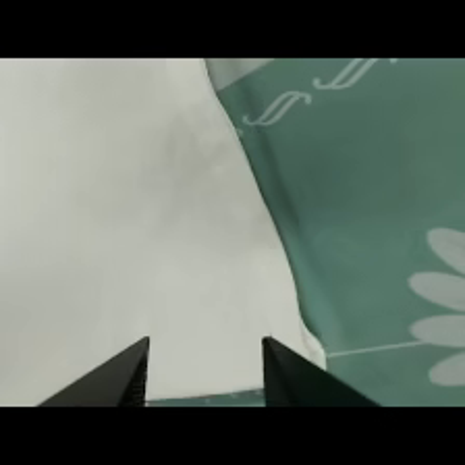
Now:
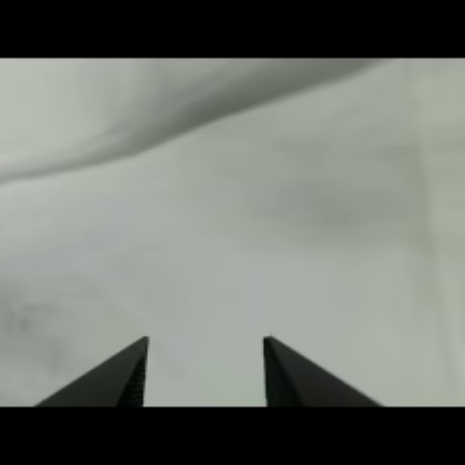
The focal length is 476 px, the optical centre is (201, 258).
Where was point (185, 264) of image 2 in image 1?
[113, 319]
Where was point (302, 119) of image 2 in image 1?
[185, 192]
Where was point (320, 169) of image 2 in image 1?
[205, 230]
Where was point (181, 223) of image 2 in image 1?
[105, 283]
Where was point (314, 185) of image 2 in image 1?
[203, 243]
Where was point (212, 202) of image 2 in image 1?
[127, 263]
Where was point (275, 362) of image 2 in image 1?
on the gripper
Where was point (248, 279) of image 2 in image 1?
[165, 325]
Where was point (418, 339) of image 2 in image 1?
hidden
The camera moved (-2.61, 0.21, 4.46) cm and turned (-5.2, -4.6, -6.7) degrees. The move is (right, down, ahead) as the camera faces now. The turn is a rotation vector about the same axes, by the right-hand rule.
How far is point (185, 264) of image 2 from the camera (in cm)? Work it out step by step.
Match in image 1: (113, 319)
Lens distortion: small
Without the rotation = (113, 319) rotated by (5.2, 4.6, 6.7) degrees = (149, 267)
Shift in x = 149 − 185 = -36 px
Pixels from centre = 149 − 201 = -52 px
Depth = (focal length × move right − pixels from centre × move ahead) / shift = (476 × (-2.61) − (-52) × 4.46) / (-36) = (-1242.36 − (-231.92)) / (-36) = -1010.44 / (-36) = 28.1 cm
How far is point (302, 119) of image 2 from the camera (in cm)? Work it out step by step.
Match in image 1: (185, 192)
Lens distortion: small
Without the rotation = (185, 192) rotated by (5.2, 4.6, 6.7) degrees = (234, 148)
Shift in x = 234 − 302 = -68 px
Pixels from centre = 234 − 201 = 33 px
Depth = (focal length × move right − pixels from centre × move ahead) / shift = (476 × (-2.61) − 33 × 4.46) / (-68) = (-1242.36 − 147.18) / (-68) = -1389.54 / (-68) = 20.4 cm
